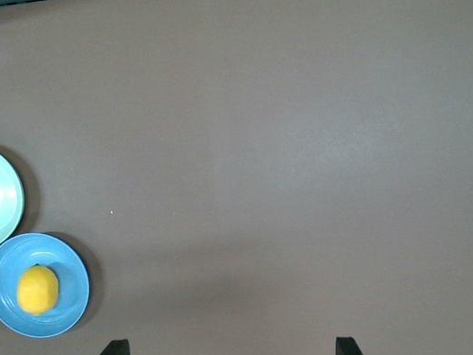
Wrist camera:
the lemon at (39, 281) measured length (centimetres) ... 9
